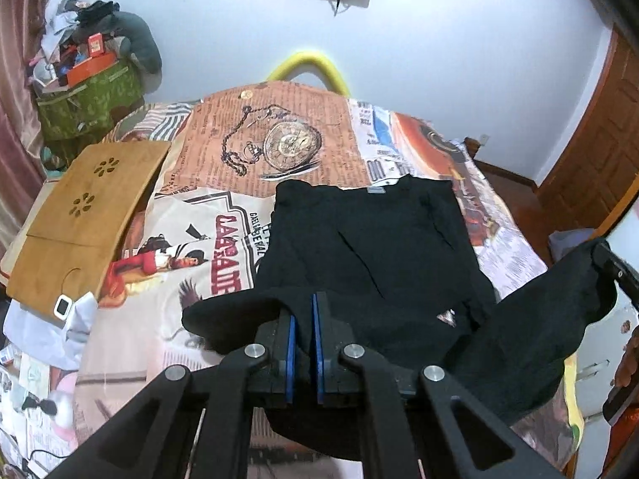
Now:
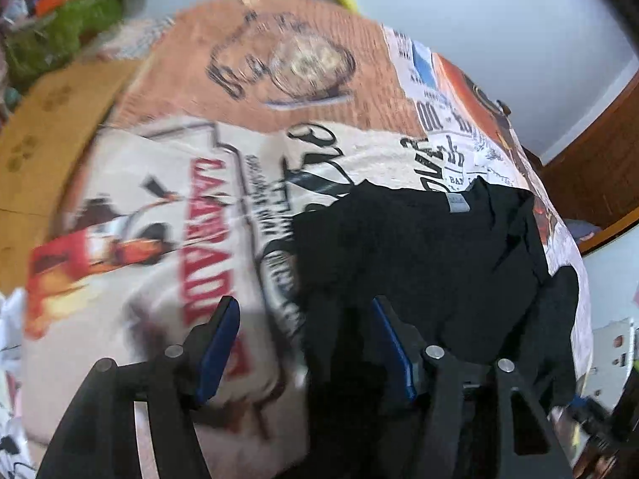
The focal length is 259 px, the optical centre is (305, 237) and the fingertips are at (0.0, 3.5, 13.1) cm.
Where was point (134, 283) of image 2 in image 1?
[185, 275]
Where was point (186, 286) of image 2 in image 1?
[214, 277]
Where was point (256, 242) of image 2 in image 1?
[252, 257]
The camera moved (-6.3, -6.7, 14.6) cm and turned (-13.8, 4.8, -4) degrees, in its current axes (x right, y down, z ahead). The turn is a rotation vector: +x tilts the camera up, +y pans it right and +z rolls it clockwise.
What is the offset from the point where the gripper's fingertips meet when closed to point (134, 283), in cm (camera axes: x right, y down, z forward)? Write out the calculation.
Match in image 1: (185, 275)
Lens distortion: large, but it mostly cancels out here
Corrected for the turn = (185, 275) rotated by (13.8, -4.8, 4) degrees = (158, 203)
Disparity in y = 203 - 283 = -80 px
Pixels from centre = 203 - 237 = -34 px
Depth = (focal length * move down - pixels from centre * move ahead) / disparity = (259 * (-6.7) - (-34) * 14.6) / (-80) = (-1735.3 - (-496.4)) / (-80) = -1238.9 / (-80) = 15.5 cm
Right of the camera: about -12.3 cm
Down from the camera: about 3.3 cm
From the fingertips = (right, down, depth) - fingertips = (-12.3, 3.3, 15.5) - (0.0, 3.5, 13.1) = (-12.3, -0.2, 2.4) cm
Between the fingers? no
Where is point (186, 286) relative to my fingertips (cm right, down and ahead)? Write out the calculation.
Match in image 1: (214, 277)
Lens distortion: small
Corrected for the turn = (214, 277) rotated by (13.8, -4.8, 4) degrees = (189, 207)
Disparity in y = 207 - 286 = -79 px
Pixels from centre = 207 - 237 = -30 px
Depth = (focal length * move down - pixels from centre * move ahead) / disparity = (259 * (-6.7) - (-30) * 14.6) / (-79) = (-1735.3 - (-438)) / (-79) = -1297.3 / (-79) = 16.4 cm
Right of the camera: about -8.2 cm
Down from the camera: about 3.4 cm
From the fingertips = (right, down, depth) - fingertips = (-8.2, 3.4, 16.4) - (0.0, 3.5, 13.1) = (-8.2, -0.1, 3.3) cm
Between the fingers? no
